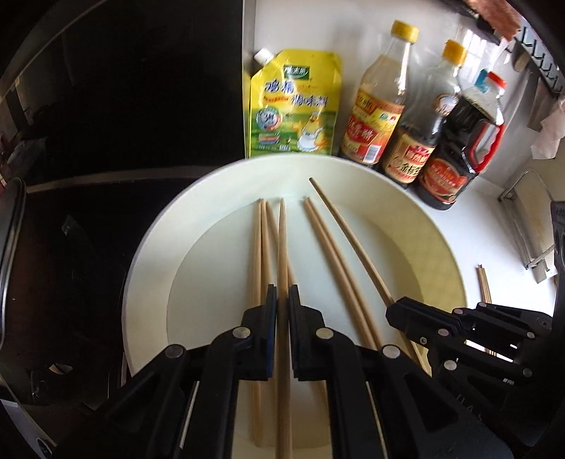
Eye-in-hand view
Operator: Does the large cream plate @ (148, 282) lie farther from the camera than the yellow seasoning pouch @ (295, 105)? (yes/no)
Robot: no
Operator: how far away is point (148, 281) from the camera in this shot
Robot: 14.8 cm
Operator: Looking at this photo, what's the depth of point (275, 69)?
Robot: 22.5 cm
